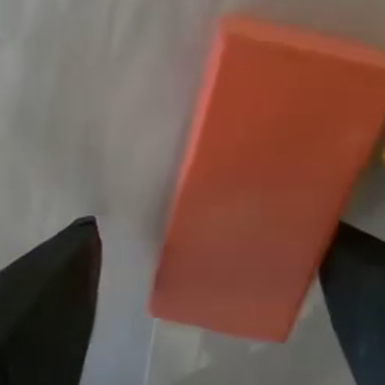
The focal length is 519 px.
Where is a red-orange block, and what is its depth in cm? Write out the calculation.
Pixel: (272, 197)
Edge pixels: (183, 161), (343, 203)
Span in pixels = sqrt((343 - 183)^2 + (203 - 161)^2) = 165 px
Real span ≈ 2.8 cm
Depth = focal length * real span / span in pixels = 519 * 2.8 / 165 = 8.8 cm
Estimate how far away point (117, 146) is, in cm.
10.8
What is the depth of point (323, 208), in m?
0.087
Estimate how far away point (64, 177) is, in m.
0.112
